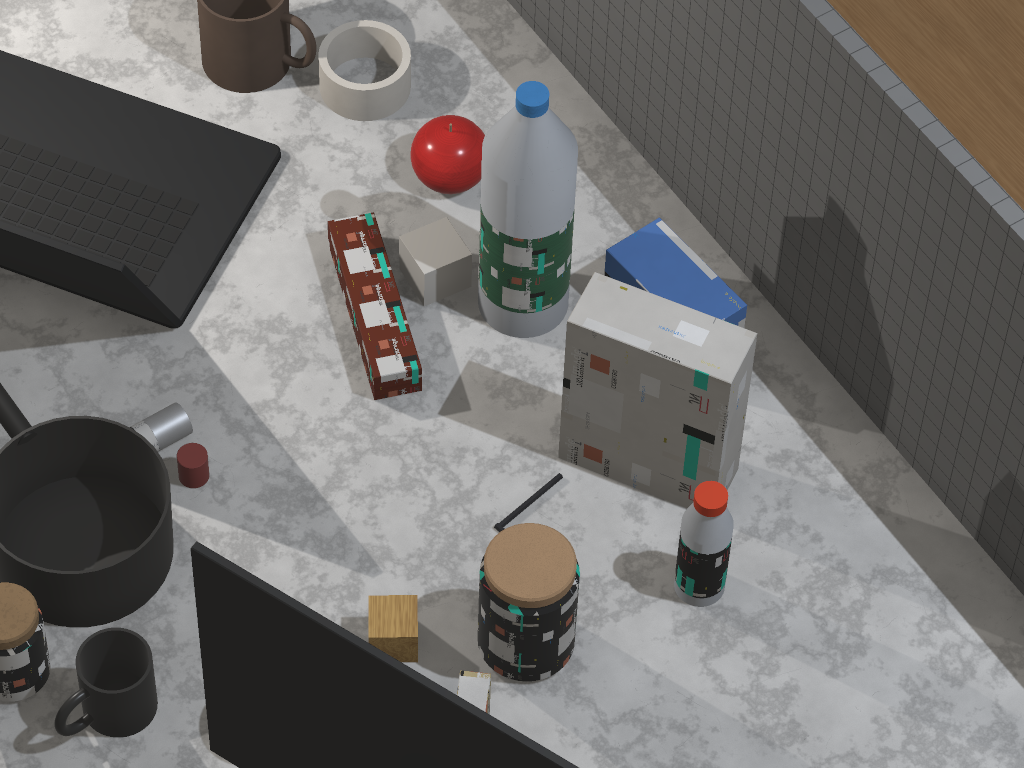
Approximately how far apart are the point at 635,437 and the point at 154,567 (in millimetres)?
453

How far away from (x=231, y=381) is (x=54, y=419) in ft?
0.692

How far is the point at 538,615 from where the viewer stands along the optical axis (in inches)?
115.81

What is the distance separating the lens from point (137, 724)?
298.8 cm

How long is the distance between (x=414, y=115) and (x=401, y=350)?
32.3 centimetres

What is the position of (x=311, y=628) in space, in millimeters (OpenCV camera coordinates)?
(-153, 187, 2593)

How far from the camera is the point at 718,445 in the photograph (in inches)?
120.06

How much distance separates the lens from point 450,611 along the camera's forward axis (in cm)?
308.0

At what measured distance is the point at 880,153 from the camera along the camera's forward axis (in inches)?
116.35

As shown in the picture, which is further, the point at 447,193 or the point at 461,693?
the point at 447,193

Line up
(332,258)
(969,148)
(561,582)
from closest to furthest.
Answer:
1. (561,582)
2. (332,258)
3. (969,148)

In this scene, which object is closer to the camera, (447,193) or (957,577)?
(957,577)

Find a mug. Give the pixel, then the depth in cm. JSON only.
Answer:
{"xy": [249, 43], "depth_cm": 336.8}

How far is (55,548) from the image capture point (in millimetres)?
3104

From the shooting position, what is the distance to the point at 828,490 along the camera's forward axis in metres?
3.167

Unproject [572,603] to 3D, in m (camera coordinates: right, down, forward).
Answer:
(0.053, 0.192, 2.965)

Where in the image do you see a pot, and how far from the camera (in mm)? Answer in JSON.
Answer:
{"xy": [82, 516], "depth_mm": 3125}

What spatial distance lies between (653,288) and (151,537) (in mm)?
541

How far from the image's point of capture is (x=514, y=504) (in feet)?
10.332
